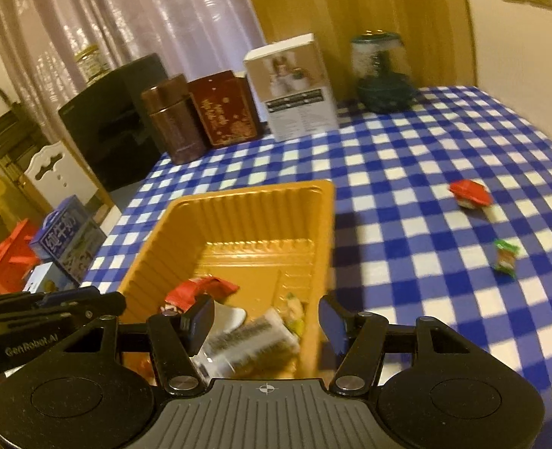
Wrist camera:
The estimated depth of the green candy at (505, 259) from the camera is 208 millimetres.
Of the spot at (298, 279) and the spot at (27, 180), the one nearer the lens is the spot at (298, 279).
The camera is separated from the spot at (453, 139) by 390 millimetres.
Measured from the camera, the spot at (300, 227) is 334 millimetres away.
